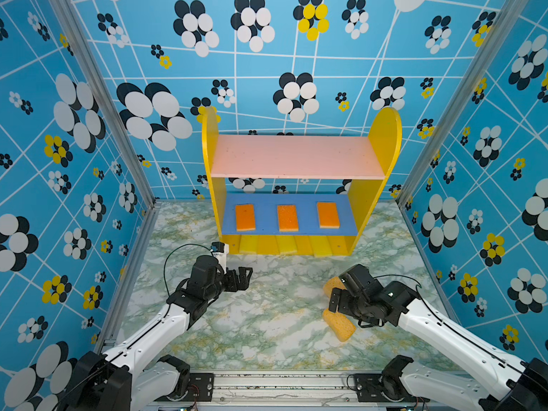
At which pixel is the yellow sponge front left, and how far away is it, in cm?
(248, 244), 104.6 cm
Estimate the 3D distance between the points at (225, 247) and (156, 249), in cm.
42.7
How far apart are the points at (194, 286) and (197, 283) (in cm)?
1.1
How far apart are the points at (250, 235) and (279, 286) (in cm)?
23.5
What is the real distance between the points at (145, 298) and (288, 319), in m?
0.52
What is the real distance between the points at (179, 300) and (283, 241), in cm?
54.1
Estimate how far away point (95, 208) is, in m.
0.88
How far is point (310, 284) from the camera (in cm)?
96.1
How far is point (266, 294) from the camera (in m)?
0.94
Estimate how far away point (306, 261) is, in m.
1.03
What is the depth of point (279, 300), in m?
0.92
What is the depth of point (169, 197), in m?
1.27
